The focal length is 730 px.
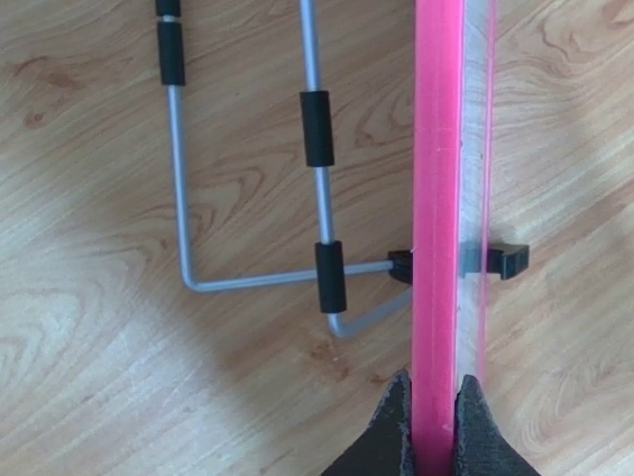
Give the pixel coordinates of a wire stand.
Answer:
[250, 125]

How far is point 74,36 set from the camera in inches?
13.30

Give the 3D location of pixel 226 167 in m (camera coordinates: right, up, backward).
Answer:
(-0.041, 0.032, -0.359)

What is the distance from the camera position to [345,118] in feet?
1.205

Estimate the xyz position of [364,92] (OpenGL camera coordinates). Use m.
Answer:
(0.025, 0.071, -0.367)

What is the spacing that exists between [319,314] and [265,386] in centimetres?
4.6

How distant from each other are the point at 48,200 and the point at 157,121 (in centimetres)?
5.8

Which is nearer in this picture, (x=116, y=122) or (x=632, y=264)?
(x=116, y=122)

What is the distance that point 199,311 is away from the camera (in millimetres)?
366

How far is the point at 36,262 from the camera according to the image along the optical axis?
347 millimetres

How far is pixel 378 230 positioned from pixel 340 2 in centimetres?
11.1

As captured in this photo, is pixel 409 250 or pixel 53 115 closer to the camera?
pixel 53 115

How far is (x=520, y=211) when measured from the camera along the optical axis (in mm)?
395

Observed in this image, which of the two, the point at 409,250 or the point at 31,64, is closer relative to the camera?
the point at 31,64

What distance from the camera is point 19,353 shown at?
0.352 metres

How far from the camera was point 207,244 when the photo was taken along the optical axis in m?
0.362

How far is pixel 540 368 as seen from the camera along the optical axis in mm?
415

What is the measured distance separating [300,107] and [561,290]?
0.604ft
